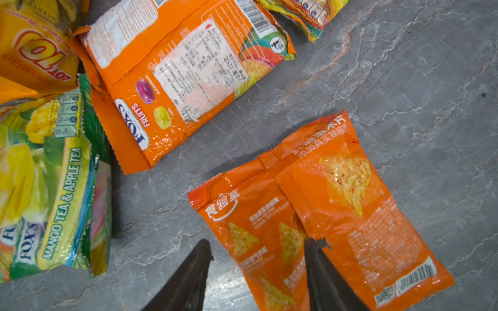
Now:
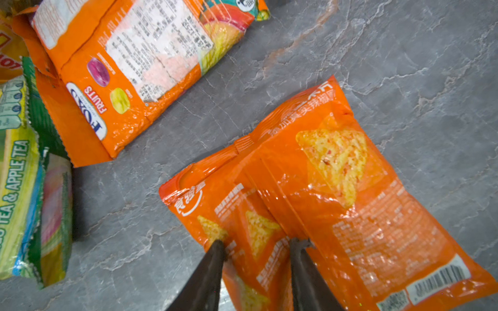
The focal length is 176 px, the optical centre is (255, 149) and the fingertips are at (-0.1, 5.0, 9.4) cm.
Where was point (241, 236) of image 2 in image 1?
[271, 244]
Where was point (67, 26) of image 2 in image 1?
[121, 50]
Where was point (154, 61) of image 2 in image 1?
[196, 87]
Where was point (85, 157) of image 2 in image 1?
[129, 165]
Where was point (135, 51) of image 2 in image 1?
[180, 77]
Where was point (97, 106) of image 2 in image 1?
[142, 120]
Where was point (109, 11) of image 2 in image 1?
[161, 42]
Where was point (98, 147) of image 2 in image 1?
[139, 156]
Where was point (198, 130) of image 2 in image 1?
[226, 146]
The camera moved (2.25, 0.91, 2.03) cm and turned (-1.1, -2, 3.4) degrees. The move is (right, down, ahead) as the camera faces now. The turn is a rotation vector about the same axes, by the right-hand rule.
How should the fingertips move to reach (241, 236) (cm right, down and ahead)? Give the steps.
In image 1: (271, 244)
Lens distortion: small
Without the rotation = (271, 244) rotated by (1.1, 2, -3.4) degrees = (283, 239)
Disparity in x = 283 - 241 = 42 px
Pixels from centre = 283 - 255 = 28 px
Depth = (focal length * move right - pixels from centre * move ahead) / disparity = (176 * 2.25 - 28 * 2.03) / 42 = (396 - 56.84) / 42 = 339.16 / 42 = 8.1 cm
Right of the camera ~ -0.7 cm
Down from the camera ~ 3.7 cm
Offset = (right, down, depth) - fingertips = (-0.7, 3.7, 8.1) - (-0.1, 5.0, 9.4) = (-0.6, -1.3, -1.3) cm
Would closing now pinch that exact spot? maybe
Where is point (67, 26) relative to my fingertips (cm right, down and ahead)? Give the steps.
In image 1: (121, 50)
Lens distortion: small
Without the rotation = (121, 50) rotated by (1.1, 2, -3.4) degrees = (124, 56)
Disparity in x = 124 - 67 = 57 px
Pixels from centre = 124 - 255 = -131 px
Depth = (focal length * move right - pixels from centre * move ahead) / disparity = (176 * 2.25 - (-131) * 2.03) / 57 = (396 - (-265.93)) / 57 = 661.93 / 57 = 11.6 cm
Right of the camera ~ -12.5 cm
Down from the camera ~ -7.6 cm
Offset = (right, down, depth) - fingertips = (-12.5, -7.6, 11.6) - (-0.1, 5.0, 9.4) = (-12.4, -12.6, 2.2) cm
Would closing now pinch that exact spot? no
